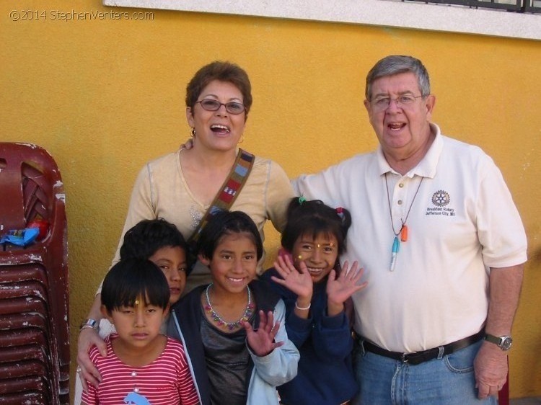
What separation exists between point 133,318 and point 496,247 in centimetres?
136

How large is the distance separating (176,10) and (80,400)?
203cm

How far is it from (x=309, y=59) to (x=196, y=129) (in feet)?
4.57

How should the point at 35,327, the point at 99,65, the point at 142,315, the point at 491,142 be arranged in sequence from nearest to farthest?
the point at 142,315 < the point at 35,327 < the point at 99,65 < the point at 491,142

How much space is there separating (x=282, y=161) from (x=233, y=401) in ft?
5.67

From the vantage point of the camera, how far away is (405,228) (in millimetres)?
2639

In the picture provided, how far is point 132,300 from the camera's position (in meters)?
2.51

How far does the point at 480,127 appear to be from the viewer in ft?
14.2

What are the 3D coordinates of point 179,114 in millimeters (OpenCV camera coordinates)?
(-494, -478, 3828)

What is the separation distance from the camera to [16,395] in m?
3.12

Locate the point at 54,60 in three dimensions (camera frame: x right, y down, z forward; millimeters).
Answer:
(-1113, -730, 3613)

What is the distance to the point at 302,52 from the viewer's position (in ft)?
13.1

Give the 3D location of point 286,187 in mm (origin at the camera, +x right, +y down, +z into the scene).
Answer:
(66, -66, 2990)

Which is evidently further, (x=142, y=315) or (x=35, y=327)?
(x=35, y=327)

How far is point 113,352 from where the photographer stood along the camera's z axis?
259 centimetres

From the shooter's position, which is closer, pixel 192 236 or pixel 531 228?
pixel 192 236

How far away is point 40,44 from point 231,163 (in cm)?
139

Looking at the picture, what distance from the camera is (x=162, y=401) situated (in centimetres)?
254

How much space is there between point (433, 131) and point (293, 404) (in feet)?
3.99

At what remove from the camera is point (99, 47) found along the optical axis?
3666 millimetres

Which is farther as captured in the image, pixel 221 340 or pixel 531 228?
pixel 531 228

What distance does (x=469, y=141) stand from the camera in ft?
14.2

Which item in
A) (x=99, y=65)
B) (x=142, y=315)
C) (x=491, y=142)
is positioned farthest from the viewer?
(x=491, y=142)
